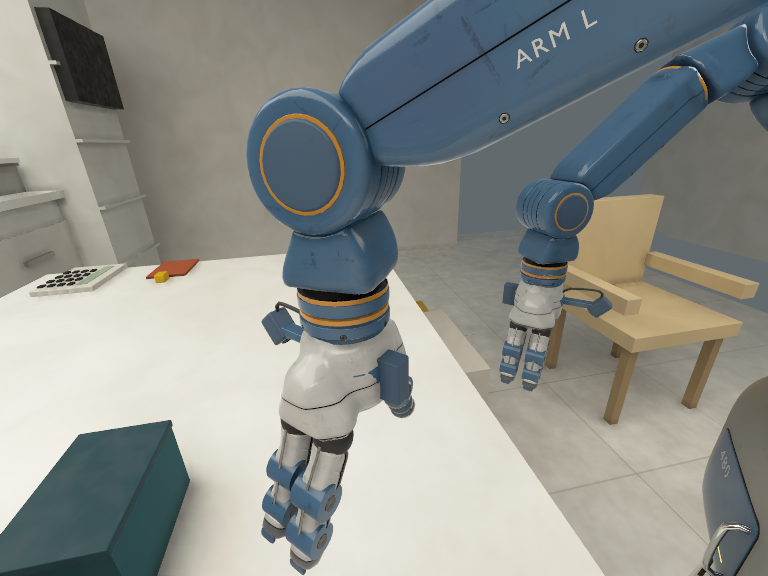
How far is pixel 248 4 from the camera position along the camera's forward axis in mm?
3228

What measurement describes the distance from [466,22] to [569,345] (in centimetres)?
254.7

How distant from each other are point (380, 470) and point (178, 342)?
74.0cm

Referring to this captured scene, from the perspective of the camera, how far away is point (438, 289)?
326.0cm

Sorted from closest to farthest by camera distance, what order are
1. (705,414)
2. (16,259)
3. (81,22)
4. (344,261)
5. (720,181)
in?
(344,261) → (705,414) → (16,259) → (81,22) → (720,181)

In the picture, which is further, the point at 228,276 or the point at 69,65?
the point at 69,65

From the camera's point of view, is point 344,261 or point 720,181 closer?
point 344,261

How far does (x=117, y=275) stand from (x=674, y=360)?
3.074 metres

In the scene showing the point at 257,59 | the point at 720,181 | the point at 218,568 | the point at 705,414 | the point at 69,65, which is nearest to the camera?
the point at 218,568

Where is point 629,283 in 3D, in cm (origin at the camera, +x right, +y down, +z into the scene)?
(140.0, -2.6, 198.9)

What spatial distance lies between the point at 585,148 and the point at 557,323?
5.706 ft

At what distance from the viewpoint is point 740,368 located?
2042 millimetres

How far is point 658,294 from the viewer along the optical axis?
6.044ft

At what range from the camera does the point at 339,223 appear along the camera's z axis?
173mm

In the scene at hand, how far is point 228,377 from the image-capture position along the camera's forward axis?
853 mm

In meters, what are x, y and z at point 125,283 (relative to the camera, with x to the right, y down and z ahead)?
(-1.096, -0.019, 1.478)

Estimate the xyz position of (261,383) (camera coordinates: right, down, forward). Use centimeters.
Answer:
(-29.1, 22.7, 82.7)

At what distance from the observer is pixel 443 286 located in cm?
332.3

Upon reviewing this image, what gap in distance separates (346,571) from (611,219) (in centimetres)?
198.1

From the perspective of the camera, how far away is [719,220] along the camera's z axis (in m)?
4.036

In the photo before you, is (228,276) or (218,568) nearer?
(218,568)

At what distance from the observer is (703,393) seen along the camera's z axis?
185.7 cm

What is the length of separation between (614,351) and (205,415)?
7.610 feet
